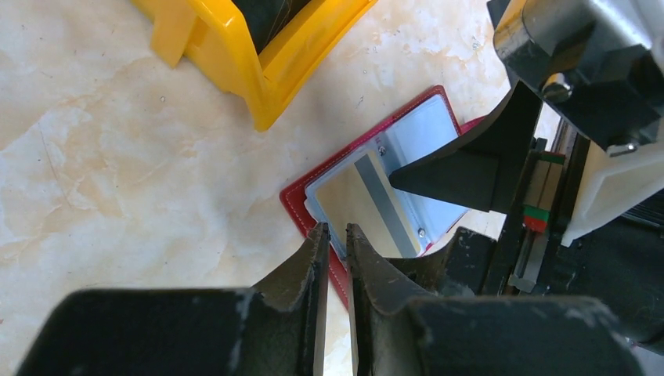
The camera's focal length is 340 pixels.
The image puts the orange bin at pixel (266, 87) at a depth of 5.7 in.
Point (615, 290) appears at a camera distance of 4.9 in.
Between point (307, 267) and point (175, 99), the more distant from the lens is point (175, 99).
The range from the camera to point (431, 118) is 10.1 in.
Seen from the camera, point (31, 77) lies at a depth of 5.6 in.
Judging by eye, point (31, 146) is 5.6 in from the camera.
